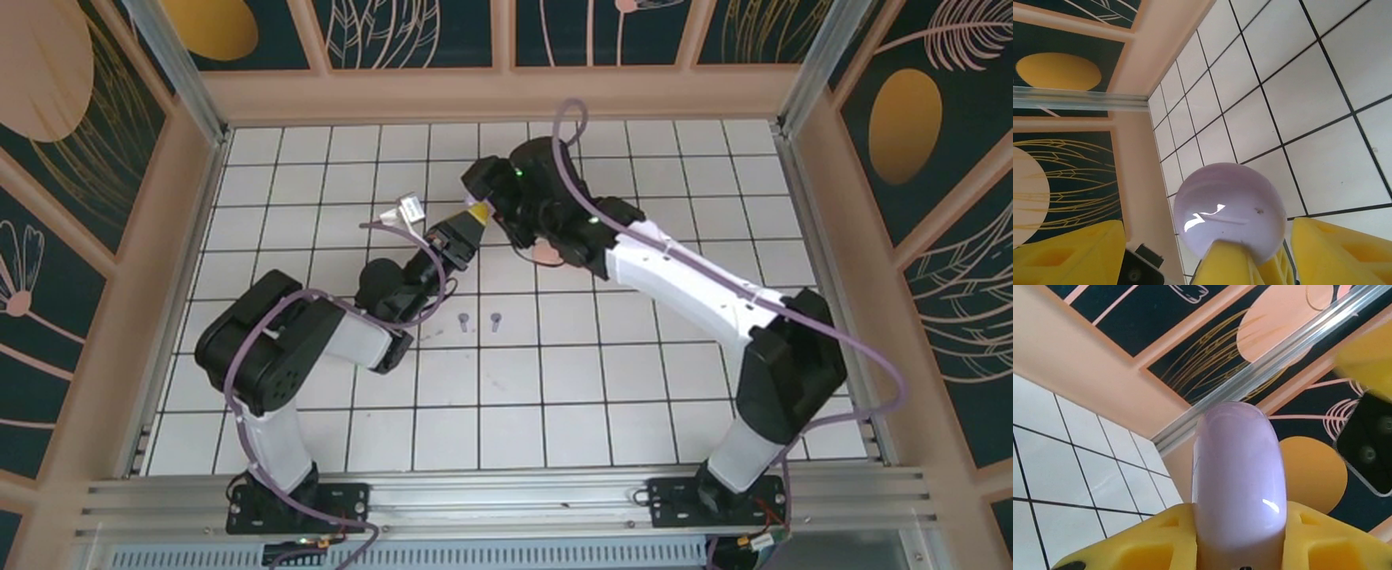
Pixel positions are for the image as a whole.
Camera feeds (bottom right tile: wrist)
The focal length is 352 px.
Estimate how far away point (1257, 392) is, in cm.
83.7
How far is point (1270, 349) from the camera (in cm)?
82.7
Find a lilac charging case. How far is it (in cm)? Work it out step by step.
Pixel: (1236, 472)
Edges: (1191, 501), (1286, 501)
Span in pixels = 1286 − 1191 = 95 px
True span ≈ 2.0 cm
Depth = focal length × true span ÷ span in pixels = 352 × 2.0 ÷ 95 = 7.4 cm
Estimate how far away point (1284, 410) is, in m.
0.801
